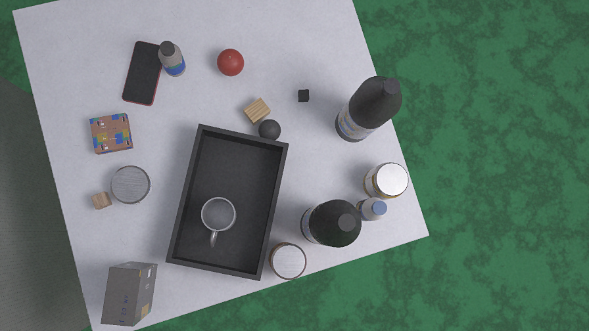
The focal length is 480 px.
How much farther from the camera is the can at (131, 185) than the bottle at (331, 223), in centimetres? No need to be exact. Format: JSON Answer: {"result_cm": 21}
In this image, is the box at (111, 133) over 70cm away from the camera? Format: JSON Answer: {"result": true}
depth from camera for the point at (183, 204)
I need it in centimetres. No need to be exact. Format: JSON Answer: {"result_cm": 101}
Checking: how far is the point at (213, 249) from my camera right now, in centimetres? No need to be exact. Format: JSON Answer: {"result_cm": 108}
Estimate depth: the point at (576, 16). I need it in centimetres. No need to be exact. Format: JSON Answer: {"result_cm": 229}
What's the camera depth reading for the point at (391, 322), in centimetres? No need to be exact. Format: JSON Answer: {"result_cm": 201}
